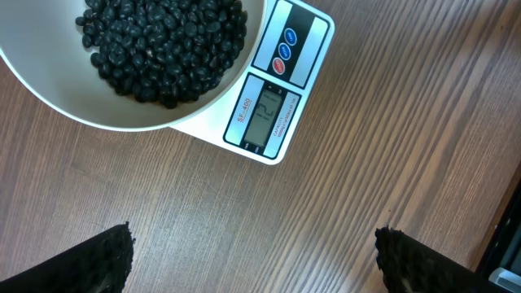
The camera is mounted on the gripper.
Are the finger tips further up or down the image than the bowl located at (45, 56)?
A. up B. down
B

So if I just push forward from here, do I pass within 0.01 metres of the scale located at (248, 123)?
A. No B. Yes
A

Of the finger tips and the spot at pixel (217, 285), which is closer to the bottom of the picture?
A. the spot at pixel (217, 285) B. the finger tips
A

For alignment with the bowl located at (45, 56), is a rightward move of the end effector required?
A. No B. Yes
A

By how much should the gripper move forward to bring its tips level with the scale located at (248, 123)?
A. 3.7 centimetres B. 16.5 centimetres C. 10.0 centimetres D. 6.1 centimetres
B

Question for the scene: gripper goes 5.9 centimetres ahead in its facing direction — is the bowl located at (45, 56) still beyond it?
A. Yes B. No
A

